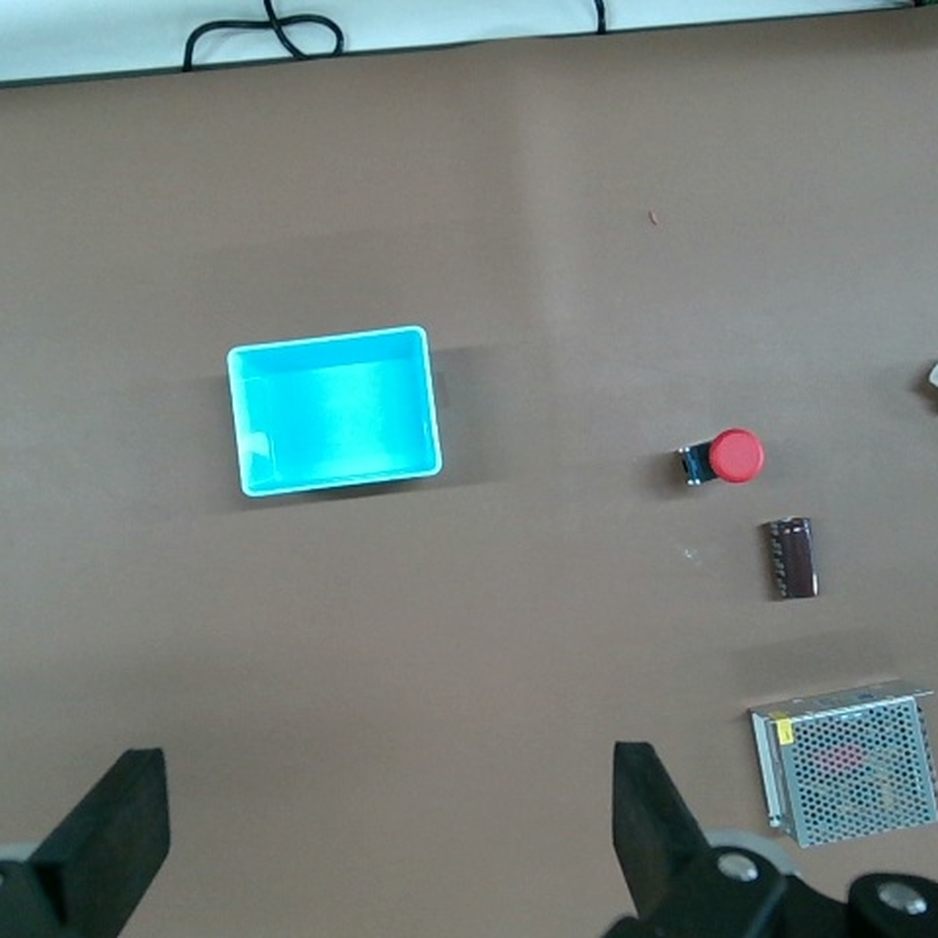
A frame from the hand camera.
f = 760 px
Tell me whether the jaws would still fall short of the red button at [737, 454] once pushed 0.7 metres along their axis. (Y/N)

N

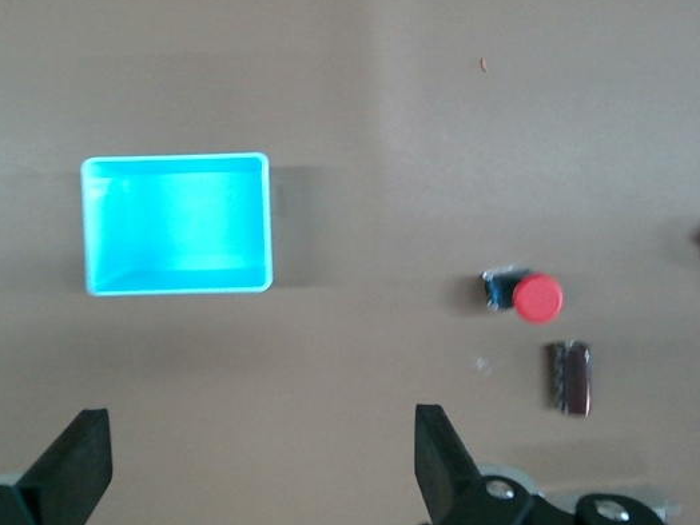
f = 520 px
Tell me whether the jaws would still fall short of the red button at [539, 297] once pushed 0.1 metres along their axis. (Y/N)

Y

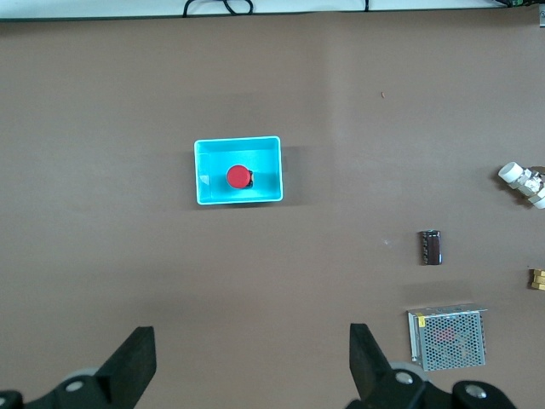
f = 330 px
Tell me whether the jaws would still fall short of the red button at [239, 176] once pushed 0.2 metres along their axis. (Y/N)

Y

